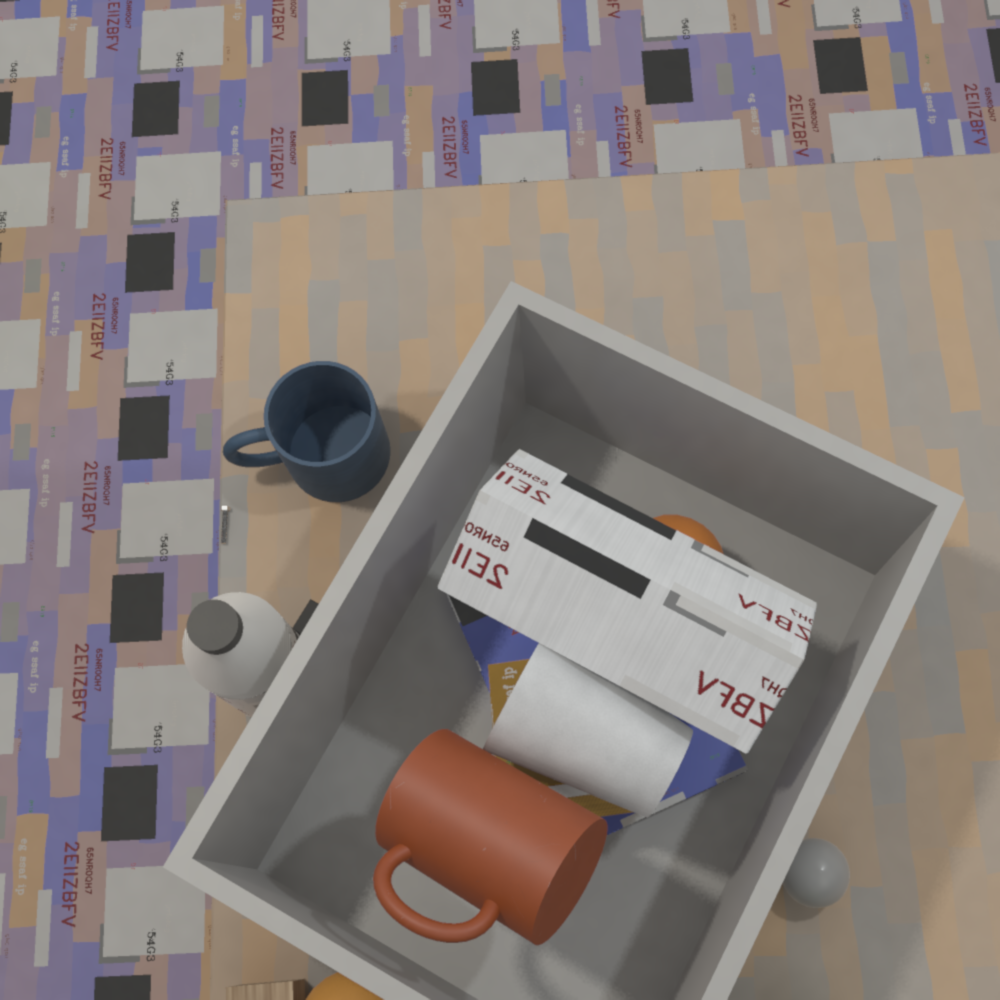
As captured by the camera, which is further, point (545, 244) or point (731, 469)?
point (545, 244)

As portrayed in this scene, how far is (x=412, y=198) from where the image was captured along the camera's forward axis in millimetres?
1055

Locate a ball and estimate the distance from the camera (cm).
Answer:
(817, 874), 85.2 cm

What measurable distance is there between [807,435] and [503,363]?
0.654 feet

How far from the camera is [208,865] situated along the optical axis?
0.760 meters

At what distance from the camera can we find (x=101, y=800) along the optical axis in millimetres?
1839

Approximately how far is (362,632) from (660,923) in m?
0.272

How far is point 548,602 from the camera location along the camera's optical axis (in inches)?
29.91

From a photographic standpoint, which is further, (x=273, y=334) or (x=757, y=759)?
(x=273, y=334)

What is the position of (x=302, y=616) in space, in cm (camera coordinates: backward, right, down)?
(-93.6, -13.6, 8.0)

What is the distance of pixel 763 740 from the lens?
0.918 metres

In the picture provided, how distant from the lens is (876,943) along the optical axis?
2.885 ft

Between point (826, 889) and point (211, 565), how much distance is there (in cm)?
125.0

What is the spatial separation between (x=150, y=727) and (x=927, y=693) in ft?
4.032

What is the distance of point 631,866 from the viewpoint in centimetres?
89.8

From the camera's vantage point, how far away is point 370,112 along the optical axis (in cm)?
213.8

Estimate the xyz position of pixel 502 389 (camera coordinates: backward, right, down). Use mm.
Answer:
(-908, 2, -74)

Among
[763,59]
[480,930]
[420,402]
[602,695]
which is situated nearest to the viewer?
[480,930]
